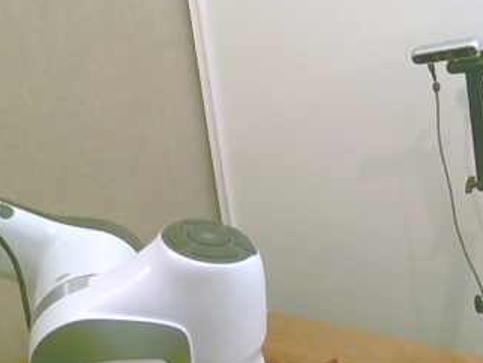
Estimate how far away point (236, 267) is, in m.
0.413
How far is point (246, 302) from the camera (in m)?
0.423
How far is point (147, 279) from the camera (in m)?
0.407
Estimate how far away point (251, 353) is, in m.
0.445
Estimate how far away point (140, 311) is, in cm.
40.4
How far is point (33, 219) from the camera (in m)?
0.478
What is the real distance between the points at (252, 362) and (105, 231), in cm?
16.7
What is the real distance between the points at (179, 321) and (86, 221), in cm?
15.2
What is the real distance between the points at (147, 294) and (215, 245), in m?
0.057
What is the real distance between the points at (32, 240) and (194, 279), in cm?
15.8
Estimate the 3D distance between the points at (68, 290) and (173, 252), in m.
0.082
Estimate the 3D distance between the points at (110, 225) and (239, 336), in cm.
16.3
